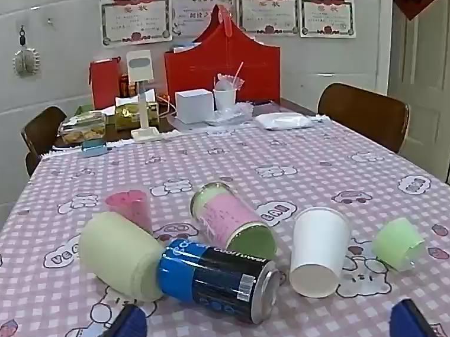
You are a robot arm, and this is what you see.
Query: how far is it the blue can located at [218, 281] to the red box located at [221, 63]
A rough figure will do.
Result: around 105 cm
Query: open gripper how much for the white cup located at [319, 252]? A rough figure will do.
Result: around 6 cm
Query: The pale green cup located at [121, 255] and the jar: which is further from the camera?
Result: the jar
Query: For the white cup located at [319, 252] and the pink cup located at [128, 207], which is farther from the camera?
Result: the pink cup
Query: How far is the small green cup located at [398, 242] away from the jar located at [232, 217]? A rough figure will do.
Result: around 20 cm
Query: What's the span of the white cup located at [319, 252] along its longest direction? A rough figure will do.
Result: around 11 cm
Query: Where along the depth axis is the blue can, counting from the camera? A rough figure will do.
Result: around 34 cm
